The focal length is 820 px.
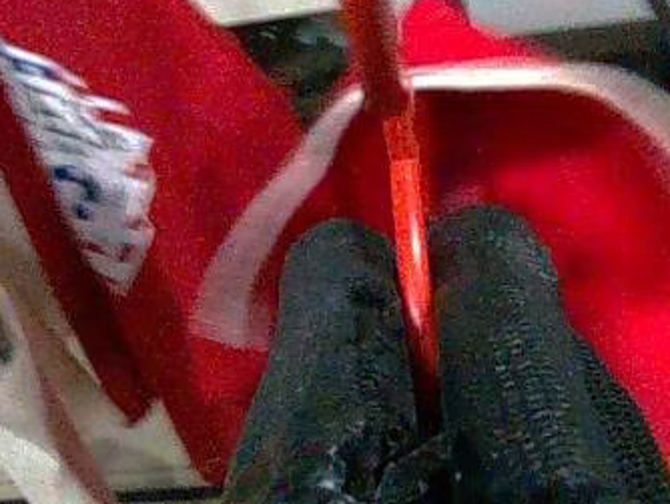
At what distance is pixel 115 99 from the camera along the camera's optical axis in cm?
42.9

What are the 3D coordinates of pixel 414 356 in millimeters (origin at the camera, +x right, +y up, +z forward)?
(7, -9, 73)

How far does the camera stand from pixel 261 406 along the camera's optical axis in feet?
0.217

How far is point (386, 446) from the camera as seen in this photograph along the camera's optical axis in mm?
61

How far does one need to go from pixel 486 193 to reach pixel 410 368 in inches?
1.84

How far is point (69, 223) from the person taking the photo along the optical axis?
0.488 m

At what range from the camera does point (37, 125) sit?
442 mm

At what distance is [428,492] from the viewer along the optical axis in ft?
0.203

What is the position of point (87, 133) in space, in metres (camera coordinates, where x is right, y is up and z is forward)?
(-0.134, 0.065, 0.440)

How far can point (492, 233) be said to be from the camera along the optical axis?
7.9cm

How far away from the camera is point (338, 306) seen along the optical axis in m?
0.073

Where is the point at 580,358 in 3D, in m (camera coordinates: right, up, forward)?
(0.020, -0.009, 0.066)

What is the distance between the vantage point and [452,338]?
69 mm
